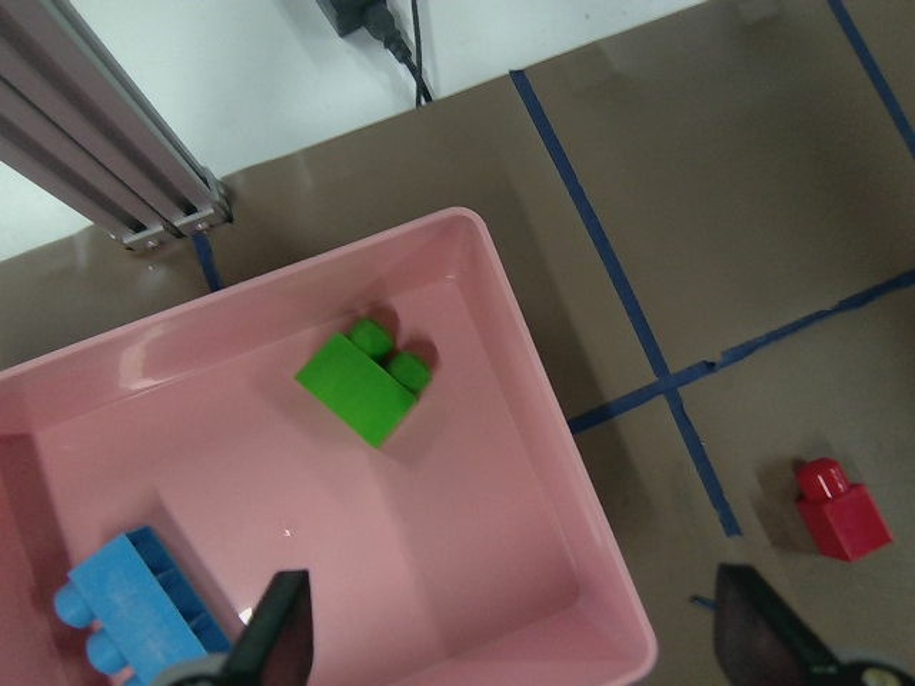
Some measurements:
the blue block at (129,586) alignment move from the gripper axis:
left by 19.3 centimeters, down by 9.7 centimeters
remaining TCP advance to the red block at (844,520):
22.7 centimeters
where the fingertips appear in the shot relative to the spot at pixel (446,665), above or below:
above
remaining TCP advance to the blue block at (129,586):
19.2 centimeters
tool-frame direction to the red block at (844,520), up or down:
down
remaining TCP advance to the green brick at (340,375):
22.8 centimeters
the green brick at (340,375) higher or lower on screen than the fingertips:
higher
